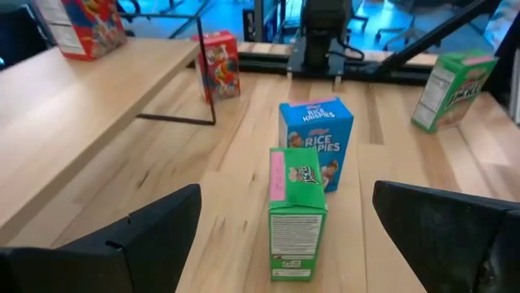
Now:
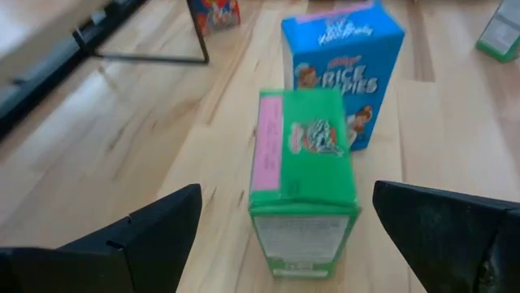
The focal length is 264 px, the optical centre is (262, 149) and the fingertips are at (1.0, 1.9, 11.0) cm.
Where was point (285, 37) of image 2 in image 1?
[282, 115]
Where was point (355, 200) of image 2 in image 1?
[325, 208]
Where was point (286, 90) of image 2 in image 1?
[282, 148]
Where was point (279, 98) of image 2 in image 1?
[282, 152]
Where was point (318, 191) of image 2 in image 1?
[306, 202]
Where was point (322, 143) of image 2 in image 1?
[307, 178]
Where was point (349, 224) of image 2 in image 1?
[323, 222]
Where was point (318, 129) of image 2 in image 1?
[304, 171]
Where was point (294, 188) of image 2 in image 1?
[293, 199]
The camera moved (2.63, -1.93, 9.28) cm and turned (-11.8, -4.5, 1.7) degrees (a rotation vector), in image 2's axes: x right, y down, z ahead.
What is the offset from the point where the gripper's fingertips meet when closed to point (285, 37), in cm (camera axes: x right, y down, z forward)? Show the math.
Same point in image 1: (282, 115)
Lens distortion: small
With the camera's turn undone = (282, 115) rotated by (11.8, 4.5, -1.7) degrees = (303, 56)
Disparity in y = 56 - 37 = 19 px
Pixels from centre = 56 - 149 = -93 px
Depth = (focal length * move down - pixels from centre * move ahead) / disparity = (264 * (-1.93) - (-93) * 9.28) / 19 = (-509.52 - (-863.04)) / 19 = 353.52 / 19 = 18.6 cm
Right of the camera = (x - centre x) * depth / focal length = (285 - 262) * 18.6 / 264 = 1.6 cm
Down from the camera = (y - centre y) * depth / focal length = (37 - 149) * 18.6 / 264 = -7.9 cm
Offset = (right, down, depth) - fingertips = (1.6, -7.9, 18.6) - (1.0, 1.9, 11.0) = (0.6, -9.8, 7.6) cm
Would the fingertips close on that exact spot? no
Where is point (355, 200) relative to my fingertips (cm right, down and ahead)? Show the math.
Same point in image 1: (325, 208)
Lens distortion: small
With the camera's turn undone = (325, 208) rotated by (11.8, 4.5, -1.7) degrees = (347, 151)
Disparity in y = 151 - 200 = -49 px
Pixels from centre = 151 - 149 = 2 px
Depth = (focal length * move down - pixels from centre * move ahead) / disparity = (264 * (-1.93) - 2 * 9.28) / (-49) = (-509.52 - 18.56) / (-49) = -528.08 / (-49) = 10.8 cm
Right of the camera = (x - centre x) * depth / focal length = (355 - 262) * 10.8 / 264 = 3.8 cm
Down from the camera = (y - centre y) * depth / focal length = (200 - 149) * 10.8 / 264 = 2.1 cm
Offset = (right, down, depth) - fingertips = (3.8, 2.1, 10.8) - (1.0, 1.9, 11.0) = (2.8, 0.2, -0.2) cm
Would the fingertips close on that exact spot? maybe
